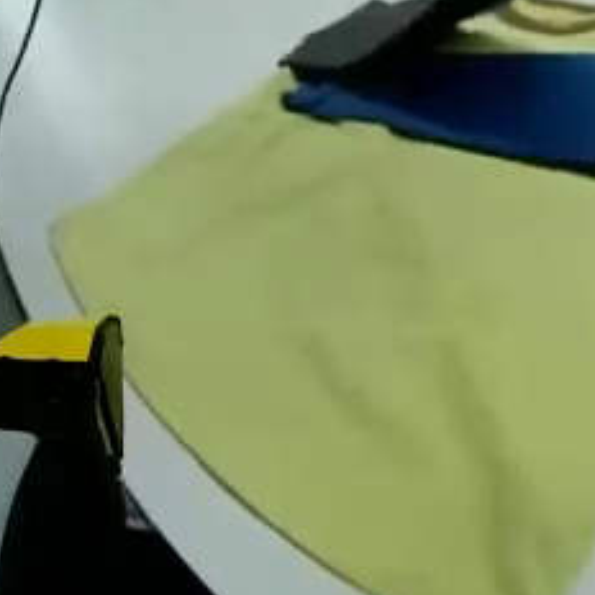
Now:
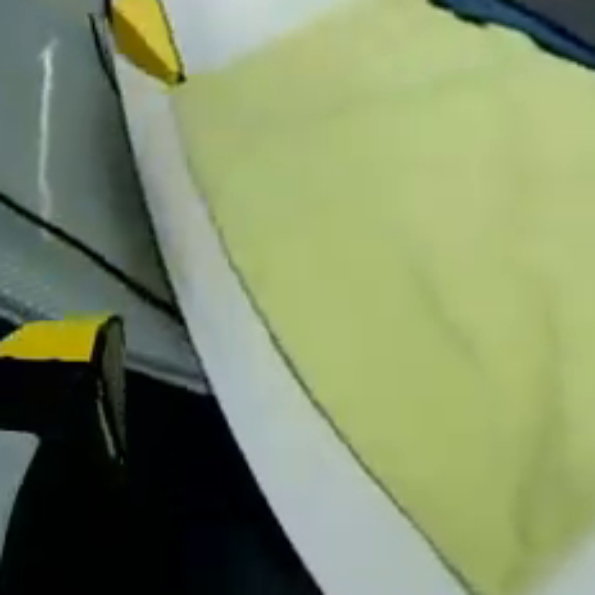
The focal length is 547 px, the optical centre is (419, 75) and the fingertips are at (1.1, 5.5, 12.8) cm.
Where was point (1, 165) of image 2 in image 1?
out of view
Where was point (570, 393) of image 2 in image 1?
[509, 448]
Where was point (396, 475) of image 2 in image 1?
[360, 566]
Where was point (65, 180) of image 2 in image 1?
out of view
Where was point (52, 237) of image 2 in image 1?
out of view
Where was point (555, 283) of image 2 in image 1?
[465, 350]
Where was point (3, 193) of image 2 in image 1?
out of view
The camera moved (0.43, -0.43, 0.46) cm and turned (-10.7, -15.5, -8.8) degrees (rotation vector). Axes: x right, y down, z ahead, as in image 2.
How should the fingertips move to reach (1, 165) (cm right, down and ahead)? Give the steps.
Same point in image 1: out of view, so can't triangulate
Estimated depth ≈ 21.8 cm
Right of the camera ≈ -21.6 cm
Down from the camera ≈ 4.6 cm
Offset = (right, down, depth) - fingertips = (-21.6, 4.6, 21.8) - (1.1, 5.5, 12.8) = (-22.7, -0.9, 9.0) cm
Between the fingers? no
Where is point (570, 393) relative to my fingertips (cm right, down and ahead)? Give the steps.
Same point in image 1: (509, 448)
Lens distortion: too large to triangulate
Estimated depth ≈ 16.7 cm
Right of the camera ≈ 5.4 cm
Down from the camera ≈ 11.4 cm
Offset = (right, down, depth) - fingertips = (5.4, 11.4, 16.7) - (1.1, 5.5, 12.8) = (4.3, 5.9, 3.9) cm
Between the fingers? no
